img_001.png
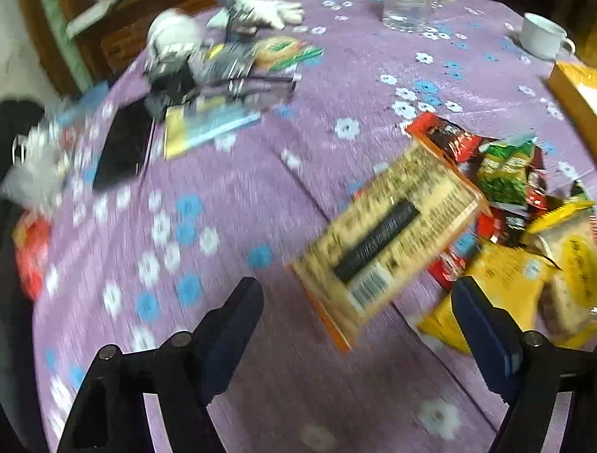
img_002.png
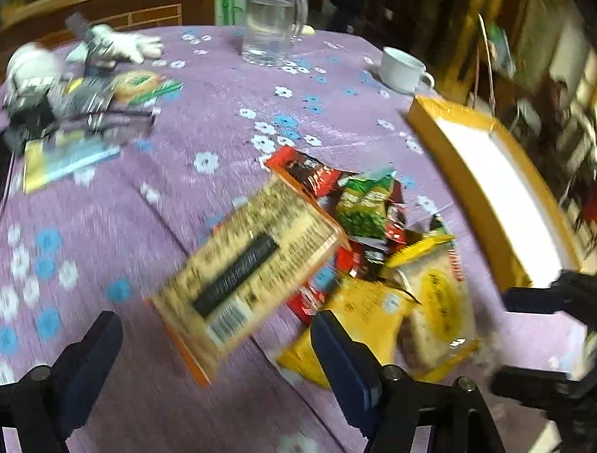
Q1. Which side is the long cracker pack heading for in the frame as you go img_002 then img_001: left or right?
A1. right

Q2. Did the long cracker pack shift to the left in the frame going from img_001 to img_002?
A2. yes

